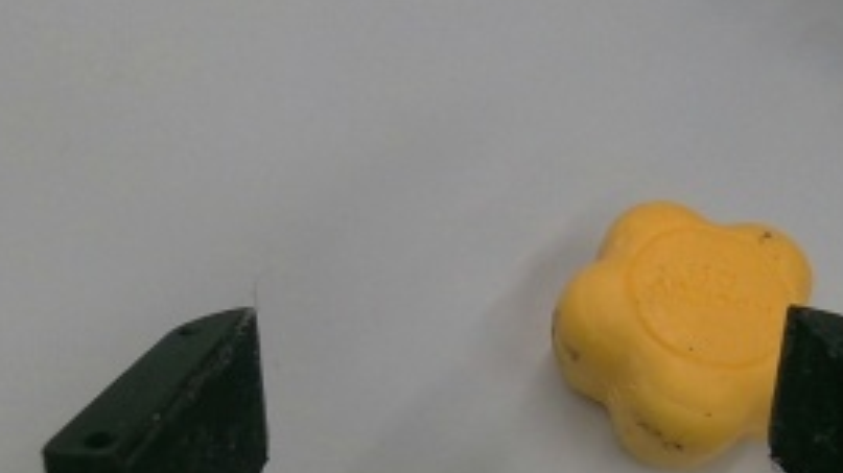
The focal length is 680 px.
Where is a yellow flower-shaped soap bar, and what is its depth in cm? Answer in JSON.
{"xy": [672, 308], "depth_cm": 15.2}
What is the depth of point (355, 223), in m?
0.208
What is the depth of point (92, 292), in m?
0.193
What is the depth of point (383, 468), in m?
0.167
